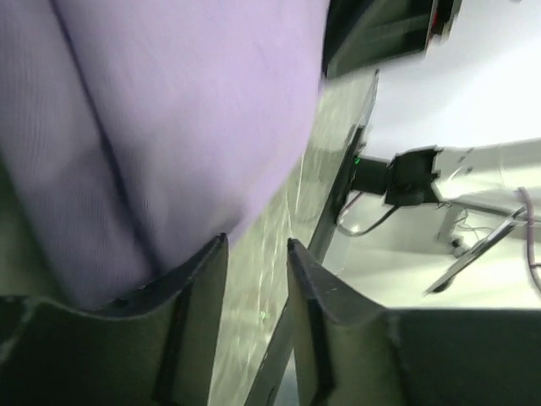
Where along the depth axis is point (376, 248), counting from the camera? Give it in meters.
I'd estimate 1.081 meters.
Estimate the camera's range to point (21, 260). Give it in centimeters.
7.9 centimeters from the camera.
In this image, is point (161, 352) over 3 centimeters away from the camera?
yes
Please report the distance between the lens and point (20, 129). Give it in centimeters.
Roughly 7.3 centimeters from the viewpoint.
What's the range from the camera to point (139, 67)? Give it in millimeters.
86 millimeters or so.
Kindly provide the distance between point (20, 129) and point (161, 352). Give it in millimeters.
~58 millimeters
